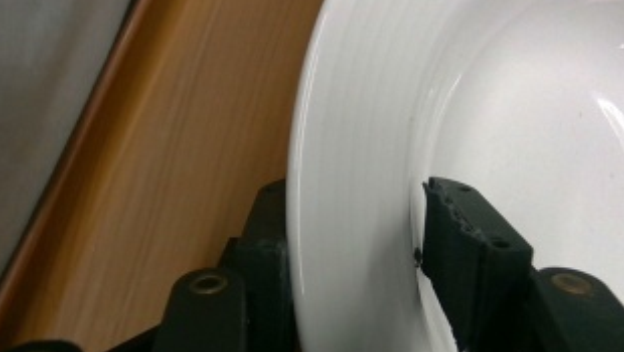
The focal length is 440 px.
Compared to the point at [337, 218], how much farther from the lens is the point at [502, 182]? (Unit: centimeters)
4.3
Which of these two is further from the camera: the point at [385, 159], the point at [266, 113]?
point at [266, 113]
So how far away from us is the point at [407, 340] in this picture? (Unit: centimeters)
8.2
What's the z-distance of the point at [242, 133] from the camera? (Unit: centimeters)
12.7
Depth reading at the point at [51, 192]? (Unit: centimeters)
10.3
